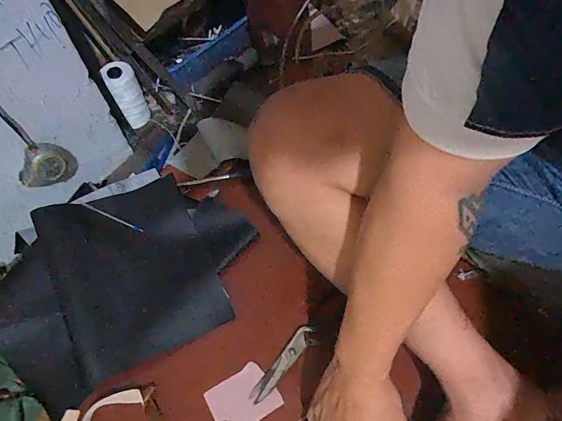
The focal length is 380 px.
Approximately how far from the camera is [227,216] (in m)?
0.668

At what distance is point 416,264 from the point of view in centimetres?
32.2

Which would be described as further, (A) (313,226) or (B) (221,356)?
(B) (221,356)

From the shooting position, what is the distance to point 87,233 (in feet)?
2.073

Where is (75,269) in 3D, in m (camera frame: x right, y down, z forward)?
(-0.346, 0.100, 0.615)

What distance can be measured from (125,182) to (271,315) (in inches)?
13.85

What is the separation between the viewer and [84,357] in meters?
0.553

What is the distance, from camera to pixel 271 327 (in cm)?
57.3

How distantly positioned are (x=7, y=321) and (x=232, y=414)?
38.5 centimetres

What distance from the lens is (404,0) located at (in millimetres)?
947

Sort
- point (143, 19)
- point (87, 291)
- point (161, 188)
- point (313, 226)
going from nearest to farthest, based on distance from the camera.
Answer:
point (313, 226)
point (87, 291)
point (161, 188)
point (143, 19)

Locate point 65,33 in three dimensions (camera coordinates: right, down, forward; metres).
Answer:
(-0.320, -0.263, 0.540)

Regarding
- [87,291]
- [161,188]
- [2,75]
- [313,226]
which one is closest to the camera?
[313,226]

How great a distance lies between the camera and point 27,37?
0.503 m

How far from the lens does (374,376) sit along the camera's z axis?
396 millimetres

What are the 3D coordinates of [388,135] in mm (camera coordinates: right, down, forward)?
(100, -70, 362)

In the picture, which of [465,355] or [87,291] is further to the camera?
[87,291]

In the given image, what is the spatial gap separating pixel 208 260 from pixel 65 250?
244 millimetres

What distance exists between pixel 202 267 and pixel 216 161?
211 millimetres

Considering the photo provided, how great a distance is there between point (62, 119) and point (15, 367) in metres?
0.390

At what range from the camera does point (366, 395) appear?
398mm

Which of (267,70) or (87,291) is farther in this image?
(267,70)

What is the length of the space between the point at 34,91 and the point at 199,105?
0.340 meters
